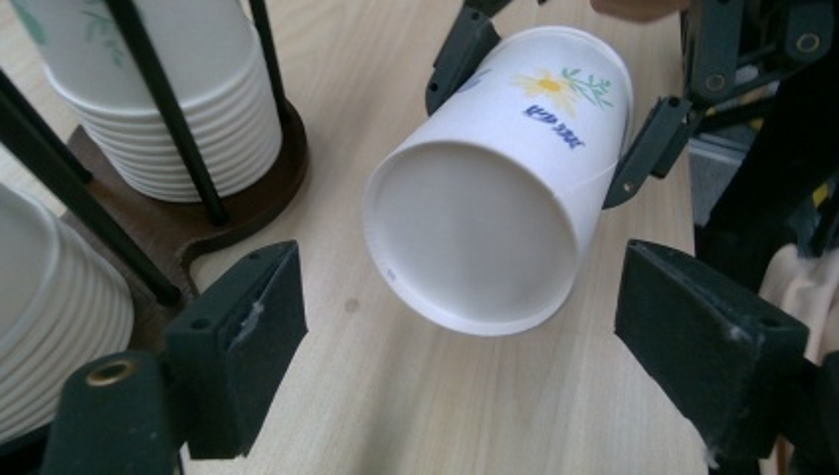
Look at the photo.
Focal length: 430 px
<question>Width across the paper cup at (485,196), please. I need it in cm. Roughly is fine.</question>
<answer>My estimate is 5 cm.</answer>
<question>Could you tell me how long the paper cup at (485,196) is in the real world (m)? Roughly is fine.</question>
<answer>Around 0.09 m, longest side.</answer>
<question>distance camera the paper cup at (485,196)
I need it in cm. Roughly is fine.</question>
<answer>9 cm, roughly.</answer>
